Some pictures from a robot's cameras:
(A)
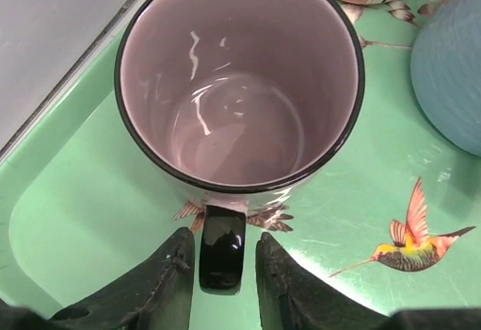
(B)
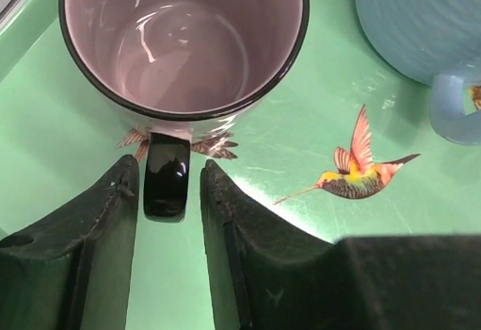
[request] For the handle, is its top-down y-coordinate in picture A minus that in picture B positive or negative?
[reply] positive
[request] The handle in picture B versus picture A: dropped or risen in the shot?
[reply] risen
